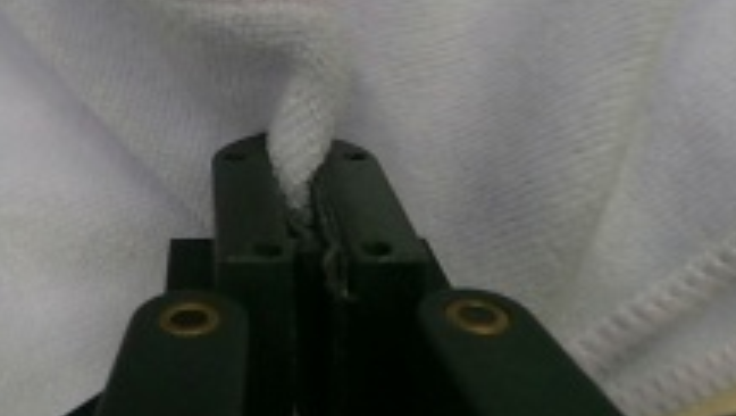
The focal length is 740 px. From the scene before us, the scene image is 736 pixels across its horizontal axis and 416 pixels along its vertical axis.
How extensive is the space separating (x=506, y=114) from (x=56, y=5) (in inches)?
3.44

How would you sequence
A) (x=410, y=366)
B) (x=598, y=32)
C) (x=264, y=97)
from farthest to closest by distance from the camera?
(x=598, y=32), (x=264, y=97), (x=410, y=366)

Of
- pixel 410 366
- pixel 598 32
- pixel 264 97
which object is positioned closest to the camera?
pixel 410 366

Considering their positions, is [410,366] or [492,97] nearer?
[410,366]

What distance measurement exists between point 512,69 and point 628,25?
0.070 ft

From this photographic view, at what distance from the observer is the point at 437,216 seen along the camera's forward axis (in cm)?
14.1

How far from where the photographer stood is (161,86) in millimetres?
128

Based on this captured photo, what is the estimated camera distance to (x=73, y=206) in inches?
5.29

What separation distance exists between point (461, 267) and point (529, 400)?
7.3 centimetres

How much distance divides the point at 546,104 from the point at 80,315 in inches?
3.65

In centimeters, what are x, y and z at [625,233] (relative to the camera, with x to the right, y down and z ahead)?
(4.6, 0.4, 14.6)

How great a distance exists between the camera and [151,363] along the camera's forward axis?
0.064m

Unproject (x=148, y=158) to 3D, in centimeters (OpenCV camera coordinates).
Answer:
(-4.1, -0.9, 13.3)

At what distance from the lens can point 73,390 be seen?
0.121 m

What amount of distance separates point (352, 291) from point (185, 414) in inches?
1.01

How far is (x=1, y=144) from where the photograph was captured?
5.48 inches

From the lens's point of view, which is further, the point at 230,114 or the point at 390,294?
the point at 230,114

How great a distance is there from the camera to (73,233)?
133 millimetres

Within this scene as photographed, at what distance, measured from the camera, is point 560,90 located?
14.2 centimetres

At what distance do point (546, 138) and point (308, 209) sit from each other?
57 millimetres

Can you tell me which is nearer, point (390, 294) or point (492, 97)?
point (390, 294)

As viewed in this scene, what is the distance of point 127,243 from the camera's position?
134 mm

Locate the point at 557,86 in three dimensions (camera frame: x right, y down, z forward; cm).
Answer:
(3.4, -2.2, 14.3)
